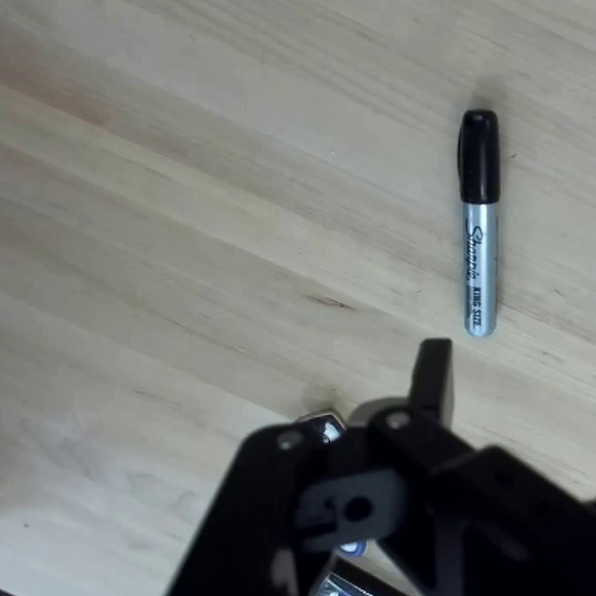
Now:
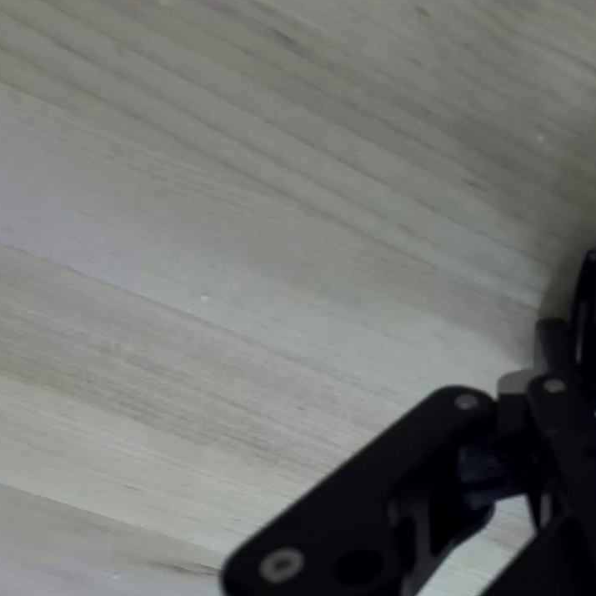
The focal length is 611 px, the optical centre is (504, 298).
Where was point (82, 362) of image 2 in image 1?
[281, 186]
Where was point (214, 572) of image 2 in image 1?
[337, 303]
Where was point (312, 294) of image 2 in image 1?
[377, 150]
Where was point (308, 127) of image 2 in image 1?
[373, 72]
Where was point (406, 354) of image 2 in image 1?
[420, 180]
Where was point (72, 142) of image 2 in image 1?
[281, 83]
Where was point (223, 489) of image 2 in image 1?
[341, 255]
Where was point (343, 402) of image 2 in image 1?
[393, 206]
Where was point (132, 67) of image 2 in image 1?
[304, 50]
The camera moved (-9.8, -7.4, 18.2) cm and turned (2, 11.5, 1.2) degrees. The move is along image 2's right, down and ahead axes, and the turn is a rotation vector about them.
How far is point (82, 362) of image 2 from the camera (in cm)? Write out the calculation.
In image 1: (281, 186)
Lens distortion: small
Without the rotation = (281, 186) rotated by (-2, -11.5, -1.2) degrees = (128, 204)
Disparity in y = 204 − 362 = -158 px
Pixels from centre = 204 − 298 = -94 px
Depth = (focal length × move down − pixels from centre × move ahead) / disparity = (611 × (-7.4) − (-94) × 18.2) / (-158) = (-4521.4 − (-1710.8)) / (-158) = -2810.6 / (-158) = 17.8 cm
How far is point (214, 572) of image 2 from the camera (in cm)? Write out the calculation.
In image 1: (337, 303)
Lens distortion: small
Without the rotation = (337, 303) rotated by (-2, -11.5, -1.2) degrees = (196, 331)
Disparity in y = 331 − 572 = -241 px
Pixels from centre = 331 − 298 = 33 px
Depth = (focal length × move down − pixels from centre × move ahead) / disparity = (611 × (-7.4) − 33 × 18.2) / (-241) = (-4521.4 − 600.6) / (-241) = -5122 / (-241) = 21.3 cm
